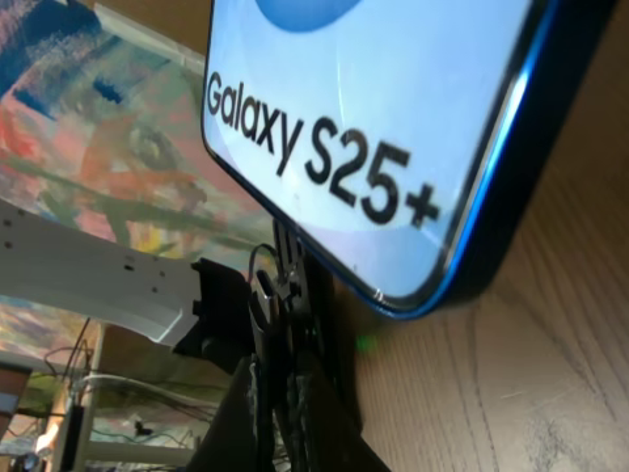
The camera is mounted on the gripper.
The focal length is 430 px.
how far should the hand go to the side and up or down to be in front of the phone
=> 1.3 cm to the right, 6.5 cm up.
